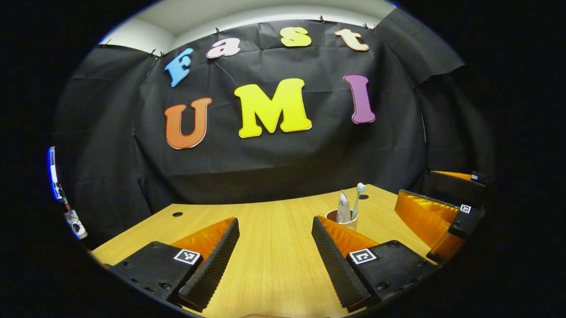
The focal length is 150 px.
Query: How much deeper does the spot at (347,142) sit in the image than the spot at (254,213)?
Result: Around 3.4 inches, I think.
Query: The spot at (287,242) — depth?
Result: I'd estimate 11.0 inches.
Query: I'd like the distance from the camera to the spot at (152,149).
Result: About 17.4 inches.
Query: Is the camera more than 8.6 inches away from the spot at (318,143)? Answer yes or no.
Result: yes
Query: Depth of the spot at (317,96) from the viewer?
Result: That's 19.5 inches.
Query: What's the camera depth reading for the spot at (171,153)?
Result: Estimated at 18.3 inches.
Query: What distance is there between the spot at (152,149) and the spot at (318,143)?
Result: Close to 26.1 inches.
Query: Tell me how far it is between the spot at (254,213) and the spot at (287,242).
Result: roughly 7.5 inches
